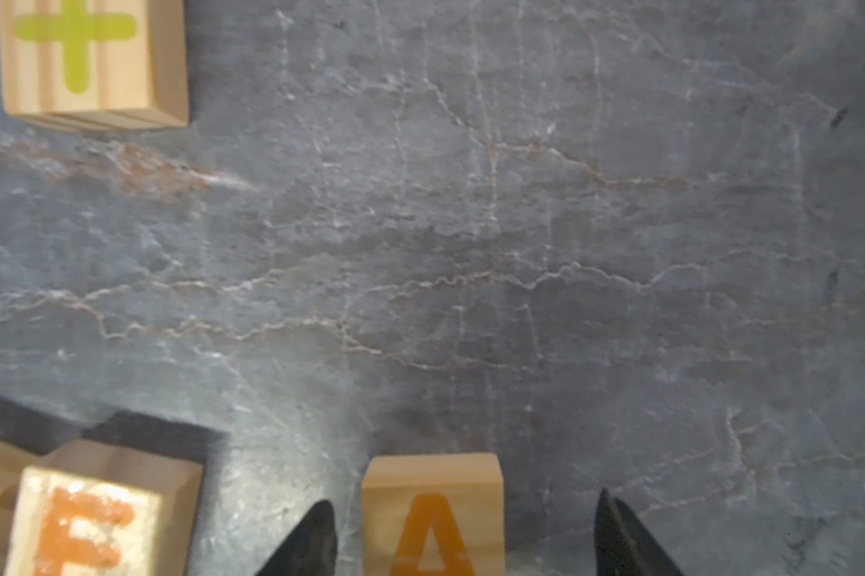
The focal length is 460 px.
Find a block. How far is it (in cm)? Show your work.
Pixel: (430, 499)
Opposite edges: (364, 542), (503, 538)
Size in the image = √((503 - 364)² + (542 - 538)²) = 139 px
Actual size ≈ 2.7 cm
Depth = focal length · actual size / size in the image = 460 · 2.7 / 139 = 8.9 cm
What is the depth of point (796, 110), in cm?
11.0
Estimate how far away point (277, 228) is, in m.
0.106
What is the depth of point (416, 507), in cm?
8.9
